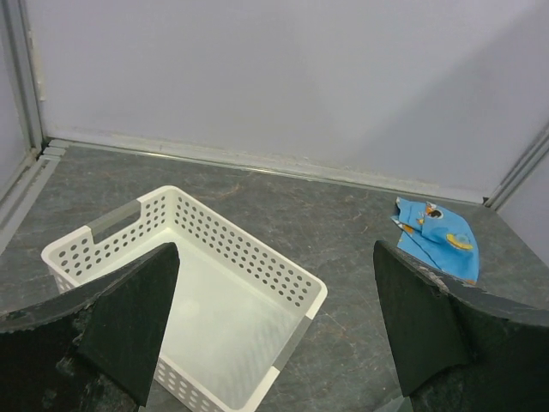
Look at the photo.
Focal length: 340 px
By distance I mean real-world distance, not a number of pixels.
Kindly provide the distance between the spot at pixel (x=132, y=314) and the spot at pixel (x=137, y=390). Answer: 2.5 centimeters
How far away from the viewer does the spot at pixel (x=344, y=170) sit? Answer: 86.6 centimeters
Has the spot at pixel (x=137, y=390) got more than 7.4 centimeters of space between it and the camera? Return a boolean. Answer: true
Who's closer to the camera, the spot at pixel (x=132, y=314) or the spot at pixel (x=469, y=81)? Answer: the spot at pixel (x=132, y=314)
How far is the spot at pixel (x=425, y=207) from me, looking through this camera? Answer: 80.7 centimeters
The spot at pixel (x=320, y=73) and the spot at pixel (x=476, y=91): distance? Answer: 38.5 centimeters
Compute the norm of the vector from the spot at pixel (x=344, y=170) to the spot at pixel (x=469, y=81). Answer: 34.7 centimeters
